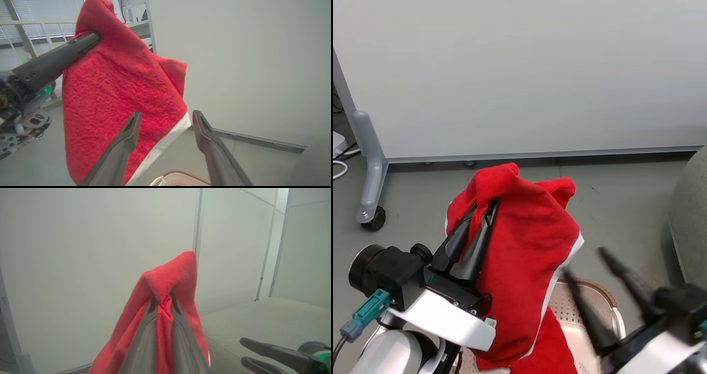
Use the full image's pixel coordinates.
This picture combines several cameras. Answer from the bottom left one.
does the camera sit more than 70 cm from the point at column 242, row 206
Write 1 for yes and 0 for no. 1
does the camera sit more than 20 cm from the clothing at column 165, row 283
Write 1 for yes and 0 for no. 0
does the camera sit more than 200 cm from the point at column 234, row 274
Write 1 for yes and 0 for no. 0
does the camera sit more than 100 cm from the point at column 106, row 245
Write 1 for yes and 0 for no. 0
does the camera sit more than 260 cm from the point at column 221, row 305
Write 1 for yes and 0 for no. 0
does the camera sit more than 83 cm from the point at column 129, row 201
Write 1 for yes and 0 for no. 0
